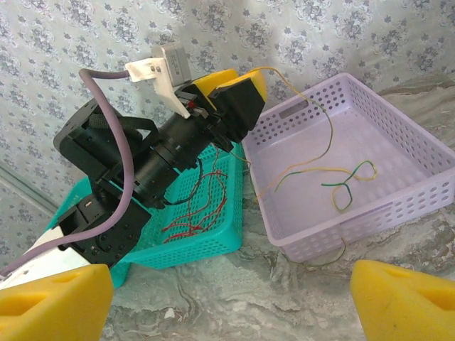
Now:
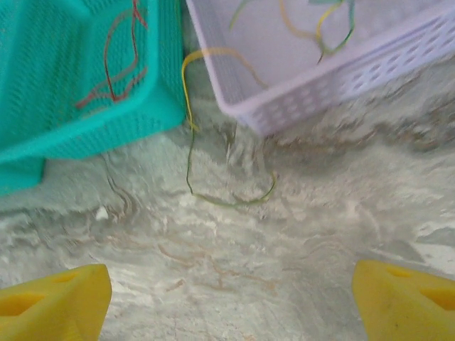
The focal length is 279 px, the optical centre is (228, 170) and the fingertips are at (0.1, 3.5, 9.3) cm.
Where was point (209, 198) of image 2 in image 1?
[256, 306]
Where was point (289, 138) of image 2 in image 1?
[315, 266]
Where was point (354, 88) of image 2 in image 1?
[356, 235]
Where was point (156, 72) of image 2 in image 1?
[232, 216]
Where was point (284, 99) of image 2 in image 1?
[310, 238]
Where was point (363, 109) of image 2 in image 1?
[365, 249]
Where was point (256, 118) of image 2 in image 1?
[292, 250]
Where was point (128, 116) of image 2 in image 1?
[207, 241]
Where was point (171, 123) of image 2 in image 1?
[232, 249]
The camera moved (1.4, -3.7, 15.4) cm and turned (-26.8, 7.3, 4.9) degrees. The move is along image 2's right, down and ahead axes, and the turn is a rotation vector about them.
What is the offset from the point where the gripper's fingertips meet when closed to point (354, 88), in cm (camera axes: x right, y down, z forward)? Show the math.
Same point in image 1: (356, 235)
Lens distortion: small
With the camera's turn undone = (356, 235) rotated by (26.8, -7.3, -4.9) degrees = (315, 93)
Shift in x = 315 − 354 = -39 px
Pixels from centre = 315 − 228 = 87 px
Depth = (focal length × move right − pixels from centre × move ahead) / shift = (279 × 1.4 − 87 × 15.4) / (-39) = (390.6 − 1339.8) / (-39) = -949.2 / (-39) = 24.3 cm
Right of the camera ≈ 11.1 cm
Down from the camera ≈ -7.3 cm
Offset = (right, down, depth) − fingertips = (11.1, -7.3, 24.3) − (0.1, 3.5, 9.3) = (11.0, -10.8, 15.0) cm
Is that point where the fingertips would close? no
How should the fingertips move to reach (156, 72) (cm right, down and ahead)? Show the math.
Same point in image 1: (232, 216)
Lens distortion: small
With the camera's turn undone = (232, 216) rotated by (26.8, -7.3, -4.9) degrees = (193, 83)
Shift in x = 193 − 156 = 37 px
Pixels from centre = 193 − 228 = -35 px
Depth = (focal length × move right − pixels from centre × move ahead) / shift = (279 × 1.4 − (-35) × 15.4) / 37 = (390.6 − (-539)) / 37 = 929.6 / 37 = 25.1 cm
Right of the camera ≈ -6.5 cm
Down from the camera ≈ -9.0 cm
Offset = (right, down, depth) − fingertips = (-6.5, -9.0, 25.1) − (0.1, 3.5, 9.3) = (-6.6, -12.5, 15.8) cm
Is that point where the fingertips would close? no
